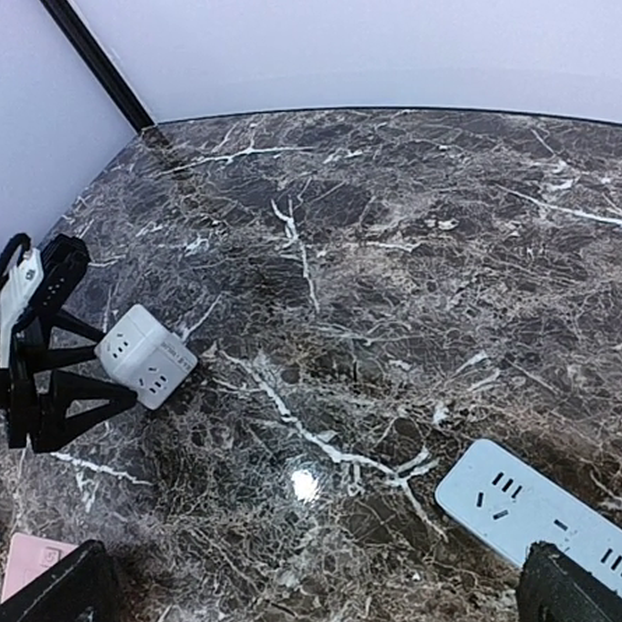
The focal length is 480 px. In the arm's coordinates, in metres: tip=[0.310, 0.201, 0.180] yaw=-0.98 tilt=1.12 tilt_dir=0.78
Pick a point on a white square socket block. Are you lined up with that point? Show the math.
White square socket block: pixel (143, 357)
Spot straight below the gripper: (436, 610)
Gap right in the image ≈ -0.192 m
Gap up in the image ≈ 0.181 m
Image right, in the arm's axes = (cos(yaw), sin(yaw)) = (cos(-0.98), sin(-0.98)) = (0.557, -0.830)
Image up, in the arm's axes = (-sin(yaw), cos(yaw)) = (0.830, 0.557)
Move = gap right × image right + gap up × image up = -0.192 × (0.557, -0.830) + 0.181 × (0.830, 0.557) = (0.043, 0.260) m
New position = tip + move = (0.310, 0.201) + (0.043, 0.260) = (0.353, 0.461) m
Length of the move = √(0.043² + 0.260²) = 0.264 m
Lined up (within 0.02 m)? 0.264 ≥ 0.02, so no
